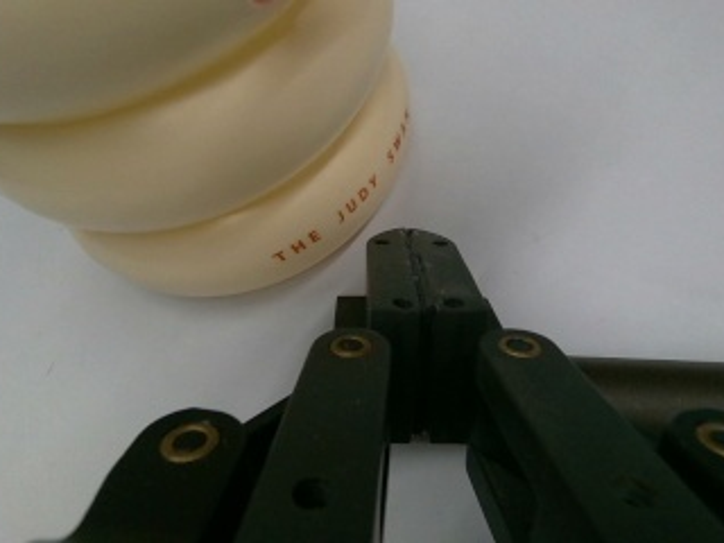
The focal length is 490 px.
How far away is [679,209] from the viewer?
0.122 m

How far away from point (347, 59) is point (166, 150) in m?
0.036

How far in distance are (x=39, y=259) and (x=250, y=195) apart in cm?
9.9

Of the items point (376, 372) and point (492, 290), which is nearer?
point (376, 372)

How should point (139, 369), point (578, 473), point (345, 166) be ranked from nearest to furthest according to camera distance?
point (578, 473) → point (345, 166) → point (139, 369)

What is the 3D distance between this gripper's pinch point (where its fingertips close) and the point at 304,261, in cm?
2.8

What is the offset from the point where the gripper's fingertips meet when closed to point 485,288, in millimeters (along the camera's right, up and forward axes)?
(18, -2, 11)

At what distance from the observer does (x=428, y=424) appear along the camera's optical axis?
0.282 ft

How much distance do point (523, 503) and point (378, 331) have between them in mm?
32

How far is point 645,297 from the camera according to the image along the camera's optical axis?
0.113 meters

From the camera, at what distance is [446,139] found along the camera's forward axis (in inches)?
5.75

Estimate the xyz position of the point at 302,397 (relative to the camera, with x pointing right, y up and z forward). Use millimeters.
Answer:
(-7, -16, 61)

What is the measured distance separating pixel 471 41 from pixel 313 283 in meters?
0.099

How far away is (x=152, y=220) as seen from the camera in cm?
9.9

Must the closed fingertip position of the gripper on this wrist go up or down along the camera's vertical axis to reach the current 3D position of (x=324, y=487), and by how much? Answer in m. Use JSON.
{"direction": "down", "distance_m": 0.019}

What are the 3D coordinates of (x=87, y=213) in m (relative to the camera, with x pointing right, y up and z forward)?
(-0.054, 0.011, 0.097)

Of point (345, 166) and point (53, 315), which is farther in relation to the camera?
point (53, 315)

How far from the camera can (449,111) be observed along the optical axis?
15.0 centimetres

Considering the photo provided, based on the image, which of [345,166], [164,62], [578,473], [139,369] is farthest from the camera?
[139,369]

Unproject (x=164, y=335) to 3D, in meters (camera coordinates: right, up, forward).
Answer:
(-0.054, -0.018, 0.134)

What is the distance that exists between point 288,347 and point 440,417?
53 mm

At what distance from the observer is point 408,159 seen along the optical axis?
0.145 meters

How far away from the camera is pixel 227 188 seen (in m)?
0.095

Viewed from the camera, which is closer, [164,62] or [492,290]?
[164,62]

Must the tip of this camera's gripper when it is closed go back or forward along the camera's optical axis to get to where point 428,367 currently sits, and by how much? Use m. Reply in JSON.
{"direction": "back", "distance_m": 0.030}

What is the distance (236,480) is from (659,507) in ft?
0.140

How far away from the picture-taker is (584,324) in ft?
0.371
